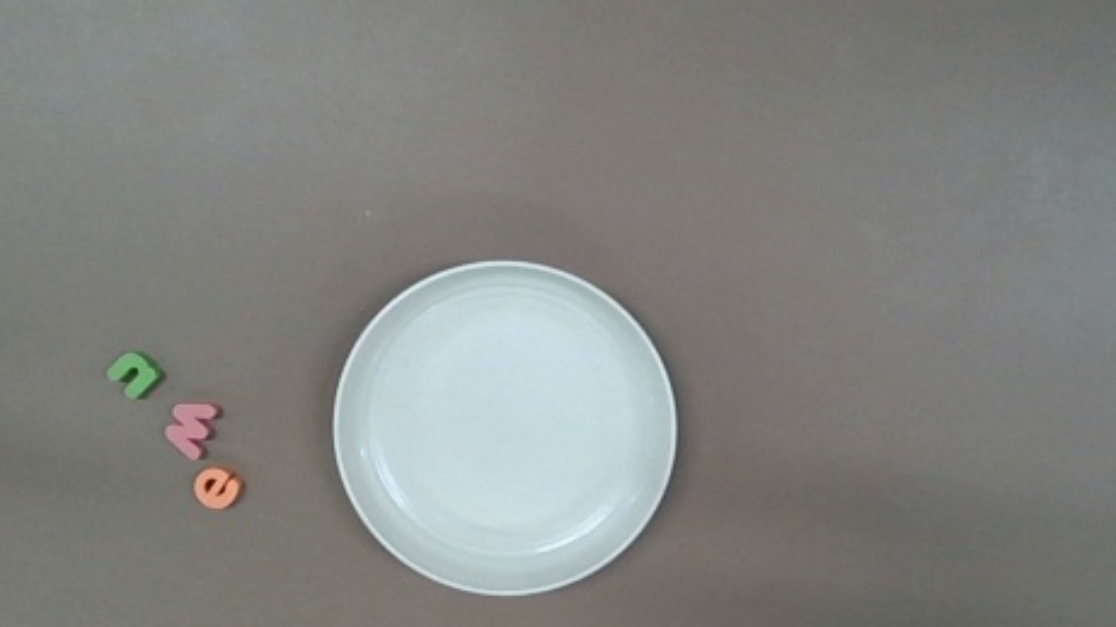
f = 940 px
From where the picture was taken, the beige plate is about 56 cm away.
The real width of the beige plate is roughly 20 cm.
